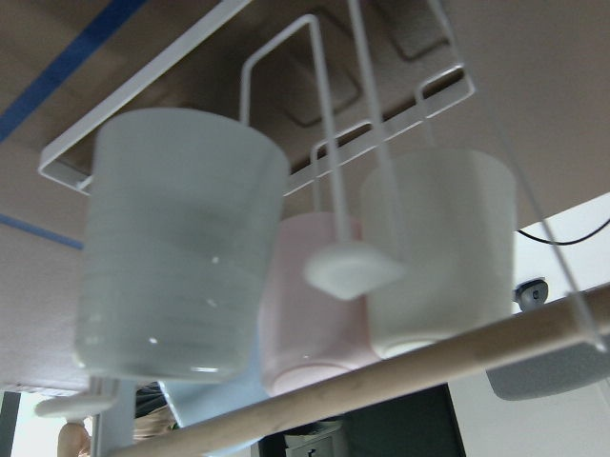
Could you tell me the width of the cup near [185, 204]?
6.5 cm
